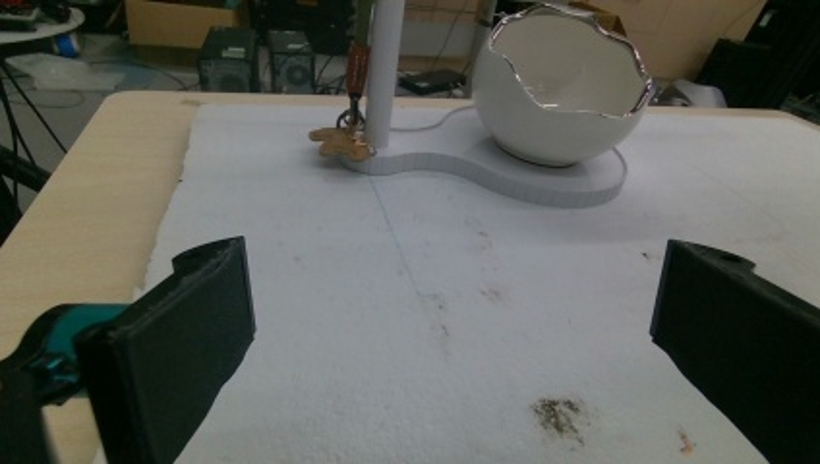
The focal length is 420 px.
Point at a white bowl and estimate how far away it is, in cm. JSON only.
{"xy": [561, 82], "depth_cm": 38.2}
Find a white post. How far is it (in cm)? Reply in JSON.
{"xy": [378, 109], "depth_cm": 31.3}
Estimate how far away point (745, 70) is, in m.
2.151
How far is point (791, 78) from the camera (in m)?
1.674
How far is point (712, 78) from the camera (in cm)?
232.6
